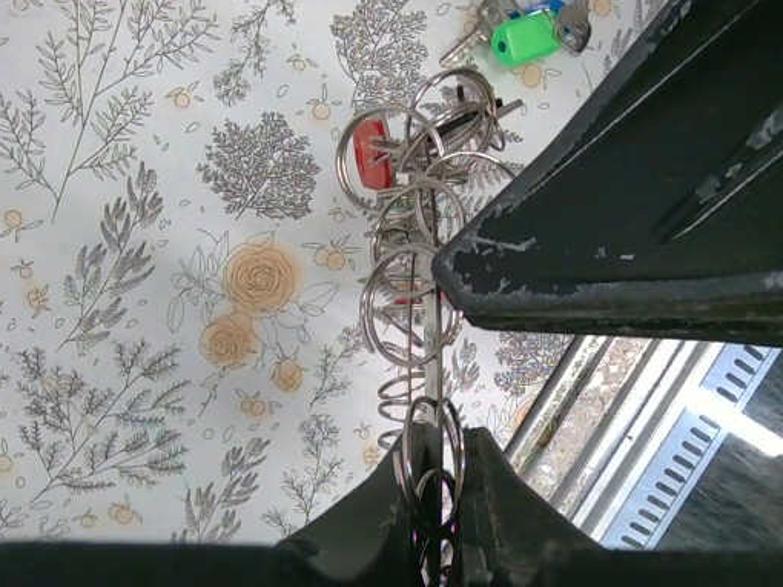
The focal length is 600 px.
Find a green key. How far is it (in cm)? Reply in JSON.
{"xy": [524, 39], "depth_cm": 32.4}
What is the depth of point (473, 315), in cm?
9.8
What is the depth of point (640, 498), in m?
0.409
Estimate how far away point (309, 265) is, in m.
0.340
